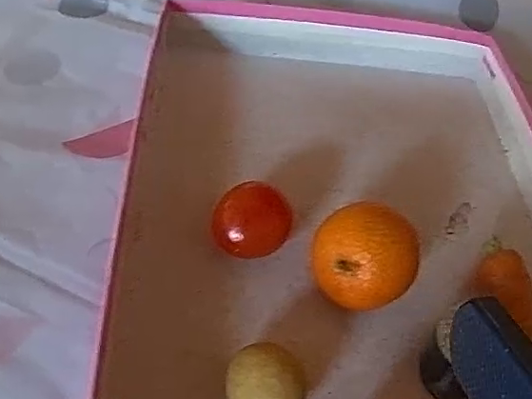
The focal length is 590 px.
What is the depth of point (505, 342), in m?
0.086
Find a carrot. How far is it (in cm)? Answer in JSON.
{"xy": [507, 281], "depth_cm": 19.9}
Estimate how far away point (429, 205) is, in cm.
24.9
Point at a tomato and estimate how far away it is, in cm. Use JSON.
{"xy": [252, 219], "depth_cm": 21.1}
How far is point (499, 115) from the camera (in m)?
0.287
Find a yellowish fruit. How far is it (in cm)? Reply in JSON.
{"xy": [265, 385], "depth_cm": 16.5}
